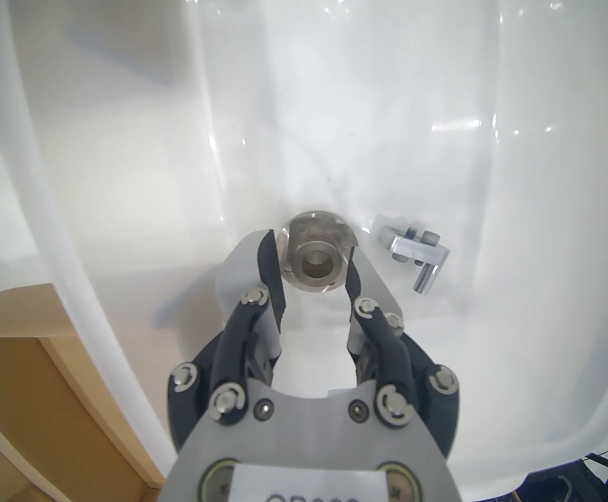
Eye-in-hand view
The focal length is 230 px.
Which is nearest the camera out of pixel (368, 196) and pixel (395, 339)? pixel (395, 339)
Which one is farther, camera-wise: pixel (71, 466) or the round metal hub at (317, 228)? pixel (71, 466)
Can you see whether pixel (388, 85) or pixel (237, 356) is farther from the camera? pixel (388, 85)
In this picture, how far from the camera is the small bracket at (417, 252)? Use centimeters. A rough figure will do. roughly 13 cm
Along the viewing direction, how far away is pixel (199, 142)? Use centimeters. A rough figure will do. roughly 13 cm
Looking at this photo, what's the depth of pixel (57, 310)? Use centimeters. A rough figure will do. roughly 18 cm
